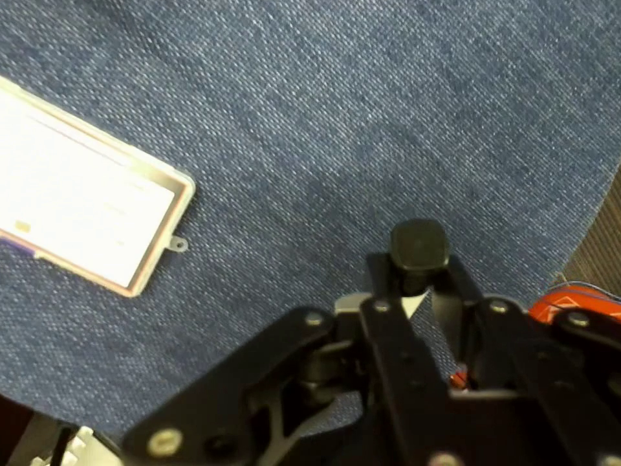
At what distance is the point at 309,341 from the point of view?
0.363ft

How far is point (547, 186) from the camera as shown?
1.130 ft

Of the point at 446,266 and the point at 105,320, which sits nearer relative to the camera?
the point at 446,266

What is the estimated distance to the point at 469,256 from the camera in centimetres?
35.7

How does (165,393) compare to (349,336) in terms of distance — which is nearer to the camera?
(349,336)

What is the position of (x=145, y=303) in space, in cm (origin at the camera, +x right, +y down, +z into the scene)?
(-12.2, 5.2, 35.5)

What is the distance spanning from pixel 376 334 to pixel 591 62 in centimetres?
30.8

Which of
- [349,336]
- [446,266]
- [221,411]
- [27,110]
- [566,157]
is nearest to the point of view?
[221,411]

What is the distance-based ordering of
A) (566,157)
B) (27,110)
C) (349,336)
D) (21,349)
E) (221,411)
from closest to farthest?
(221,411)
(349,336)
(27,110)
(566,157)
(21,349)

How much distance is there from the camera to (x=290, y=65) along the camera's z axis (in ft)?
1.030

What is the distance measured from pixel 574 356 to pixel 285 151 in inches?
9.66

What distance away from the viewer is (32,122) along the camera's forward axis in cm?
29.7

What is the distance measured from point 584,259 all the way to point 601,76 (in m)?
0.994

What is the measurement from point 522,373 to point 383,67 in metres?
0.265

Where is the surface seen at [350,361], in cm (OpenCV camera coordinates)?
(1.0, 3.3, 12.2)

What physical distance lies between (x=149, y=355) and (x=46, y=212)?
0.130 meters

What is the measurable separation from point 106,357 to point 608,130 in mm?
407

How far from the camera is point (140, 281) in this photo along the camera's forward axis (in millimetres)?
326

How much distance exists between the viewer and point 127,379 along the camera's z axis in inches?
14.71

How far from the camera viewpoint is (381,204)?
34.2cm

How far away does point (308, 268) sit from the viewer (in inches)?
13.85

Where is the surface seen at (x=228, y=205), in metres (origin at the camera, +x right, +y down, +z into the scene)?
(-0.058, -0.019, 0.336)

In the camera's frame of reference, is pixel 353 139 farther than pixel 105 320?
No
